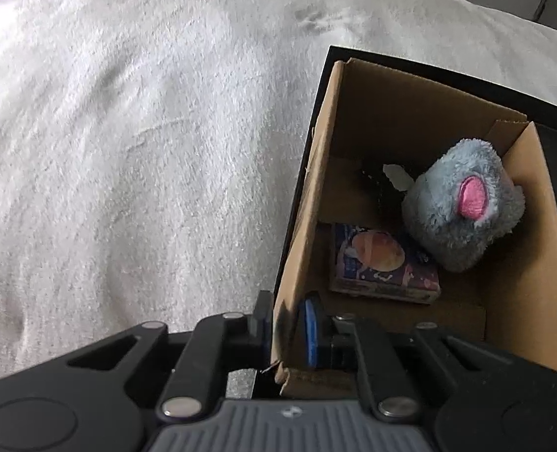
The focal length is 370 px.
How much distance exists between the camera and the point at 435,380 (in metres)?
0.074

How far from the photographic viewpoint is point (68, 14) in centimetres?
41.5

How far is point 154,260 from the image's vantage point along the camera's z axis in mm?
247

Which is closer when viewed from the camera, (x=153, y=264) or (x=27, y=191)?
(x=153, y=264)

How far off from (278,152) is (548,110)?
30.1cm

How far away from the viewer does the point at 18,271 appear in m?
0.235

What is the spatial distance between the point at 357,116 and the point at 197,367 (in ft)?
0.678

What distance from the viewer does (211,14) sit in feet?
1.333

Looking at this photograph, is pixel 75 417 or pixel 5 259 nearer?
pixel 75 417

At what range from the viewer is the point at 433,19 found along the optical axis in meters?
0.429

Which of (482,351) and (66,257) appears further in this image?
(66,257)

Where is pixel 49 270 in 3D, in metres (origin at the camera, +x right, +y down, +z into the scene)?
(-0.173, 0.035, 0.239)

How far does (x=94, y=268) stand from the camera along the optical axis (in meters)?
0.239

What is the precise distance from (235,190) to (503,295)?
204mm

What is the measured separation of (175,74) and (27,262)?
0.769 feet

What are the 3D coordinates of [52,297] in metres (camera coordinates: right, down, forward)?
(-0.164, 0.053, 0.228)

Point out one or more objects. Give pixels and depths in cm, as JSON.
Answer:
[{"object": "printed packet", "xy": [381, 263], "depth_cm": 21.0}, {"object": "white bedspread", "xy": [121, 159], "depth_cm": 28.8}, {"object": "grey plush toy", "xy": [458, 209], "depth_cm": 17.4}, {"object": "open cardboard box", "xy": [542, 278], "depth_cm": 16.6}]

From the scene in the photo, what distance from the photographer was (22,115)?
1.055ft
